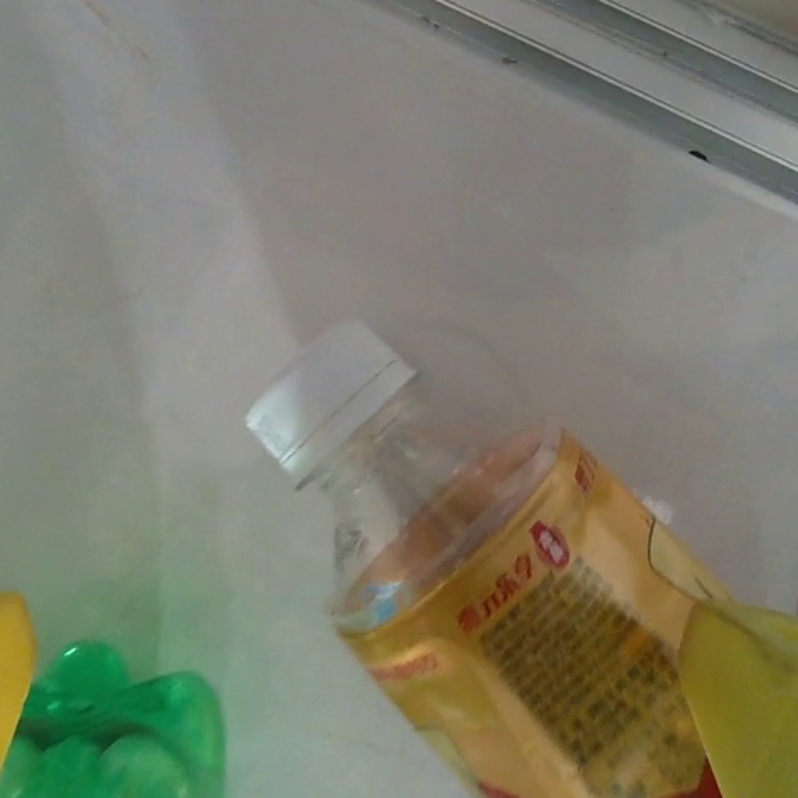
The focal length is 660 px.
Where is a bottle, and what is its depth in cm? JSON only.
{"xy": [512, 596], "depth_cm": 9.8}
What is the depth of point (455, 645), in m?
0.099
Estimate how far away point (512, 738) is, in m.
0.100
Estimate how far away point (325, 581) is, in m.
0.156
